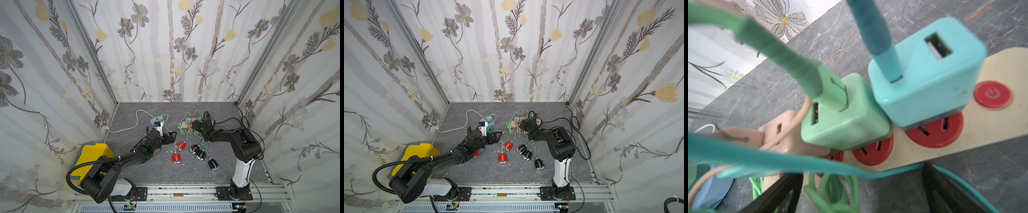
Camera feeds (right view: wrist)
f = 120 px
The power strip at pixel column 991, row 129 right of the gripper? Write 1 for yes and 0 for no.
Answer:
1
